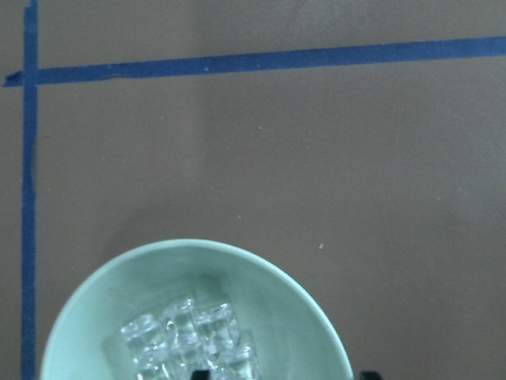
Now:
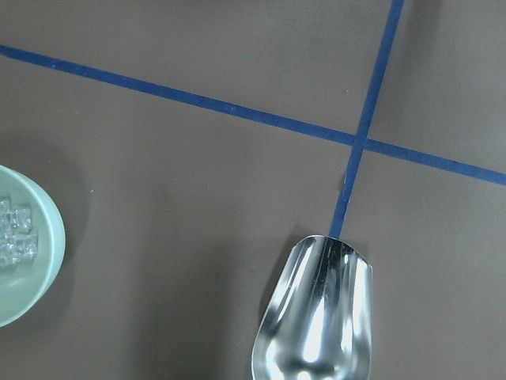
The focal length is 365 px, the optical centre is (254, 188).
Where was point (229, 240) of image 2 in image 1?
out of view
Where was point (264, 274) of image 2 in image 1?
out of view
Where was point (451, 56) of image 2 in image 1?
out of view
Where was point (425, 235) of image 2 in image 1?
out of view
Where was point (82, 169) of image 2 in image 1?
[296, 215]
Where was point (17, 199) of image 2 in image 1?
[210, 291]
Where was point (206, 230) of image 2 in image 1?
out of view
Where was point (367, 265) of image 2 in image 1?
out of view
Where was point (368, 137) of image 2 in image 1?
out of view
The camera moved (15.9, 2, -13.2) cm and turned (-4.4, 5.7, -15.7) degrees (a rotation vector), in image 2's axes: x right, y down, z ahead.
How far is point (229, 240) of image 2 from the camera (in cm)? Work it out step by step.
In image 1: out of view, so can't triangulate
Depth ≈ 33.4 cm
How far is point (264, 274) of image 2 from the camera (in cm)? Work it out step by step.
In image 1: out of view, so can't triangulate
Depth ≈ 33.3 cm
